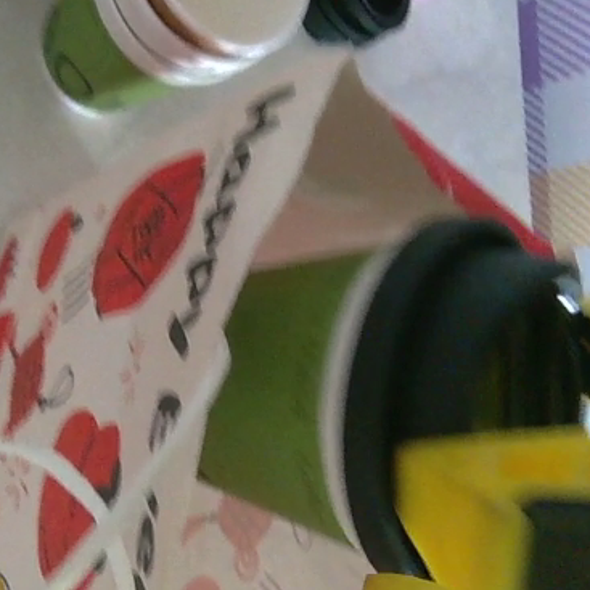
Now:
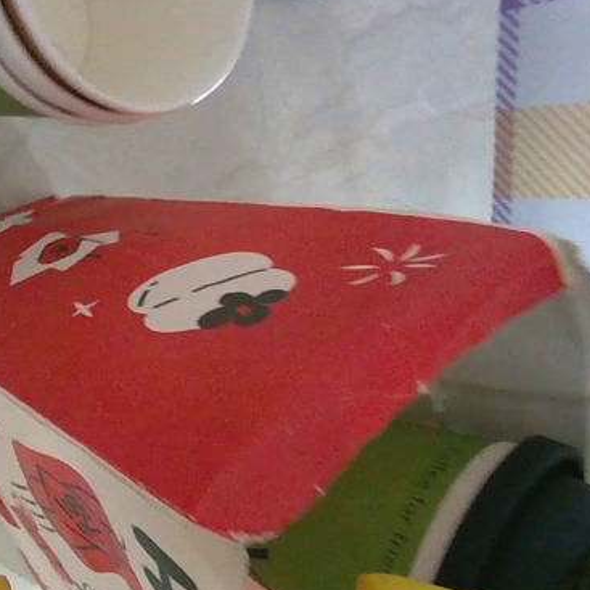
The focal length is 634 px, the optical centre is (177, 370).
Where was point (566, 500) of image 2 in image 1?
moved
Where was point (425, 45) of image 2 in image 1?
[457, 105]
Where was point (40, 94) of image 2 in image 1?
[153, 46]
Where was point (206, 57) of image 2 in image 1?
[276, 20]
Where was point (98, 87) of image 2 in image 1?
[199, 26]
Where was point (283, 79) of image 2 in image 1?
hidden
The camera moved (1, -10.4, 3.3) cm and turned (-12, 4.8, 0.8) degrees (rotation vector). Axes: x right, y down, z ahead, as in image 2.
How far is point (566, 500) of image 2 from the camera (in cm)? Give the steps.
In image 1: it moved, so can't triangulate
Estimated depth ≈ 15.8 cm
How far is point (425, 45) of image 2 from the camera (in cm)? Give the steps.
In image 1: (457, 105)
Lens distortion: small
Corrected for the turn = (457, 105) rotated by (12, -4.8, -0.8) degrees = (420, -60)
Shift in y = -60 − 45 = -105 px
Pixels from centre = -60 − 370 = -430 px
Depth = (focal length × move down − pixels from centre × move ahead) / shift = (634 × (-10.4) − (-430) × 3.3) / (-105) = (-6593.6 − (-1419)) / (-105) = -5174.6 / (-105) = 49.3 cm
